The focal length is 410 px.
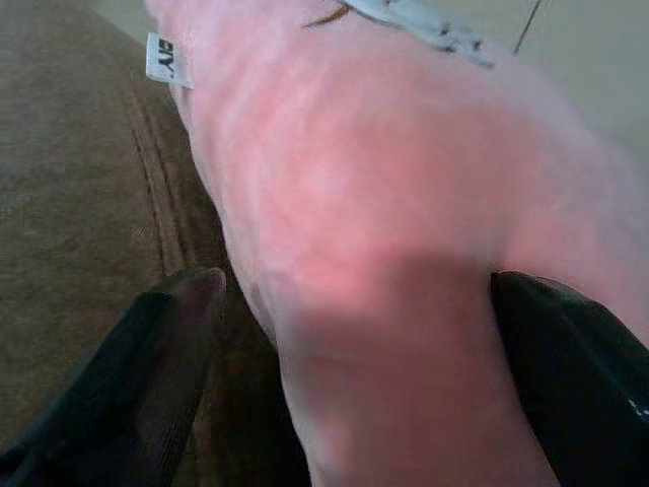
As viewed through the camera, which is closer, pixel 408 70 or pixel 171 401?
pixel 171 401

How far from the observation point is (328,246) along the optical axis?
0.099 meters

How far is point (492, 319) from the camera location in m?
0.097

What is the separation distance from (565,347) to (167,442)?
0.073 meters

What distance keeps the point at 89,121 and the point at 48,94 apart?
0.024 m

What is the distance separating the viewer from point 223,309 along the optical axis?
0.101 meters

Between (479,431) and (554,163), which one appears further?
(554,163)

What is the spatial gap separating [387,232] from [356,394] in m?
0.037

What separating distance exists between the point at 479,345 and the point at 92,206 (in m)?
0.152

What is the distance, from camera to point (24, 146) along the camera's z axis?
169mm

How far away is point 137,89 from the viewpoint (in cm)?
21.4

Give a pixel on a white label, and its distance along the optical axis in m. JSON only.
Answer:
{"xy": [166, 59], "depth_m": 0.176}

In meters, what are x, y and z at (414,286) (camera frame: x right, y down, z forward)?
(0.020, 0.010, 0.093)

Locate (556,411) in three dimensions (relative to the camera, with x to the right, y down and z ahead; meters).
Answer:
(0.042, 0.031, 0.076)

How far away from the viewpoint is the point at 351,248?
97mm

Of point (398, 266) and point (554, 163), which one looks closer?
point (398, 266)

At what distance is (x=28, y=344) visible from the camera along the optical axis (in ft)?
0.423

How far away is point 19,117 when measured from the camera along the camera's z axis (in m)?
0.178
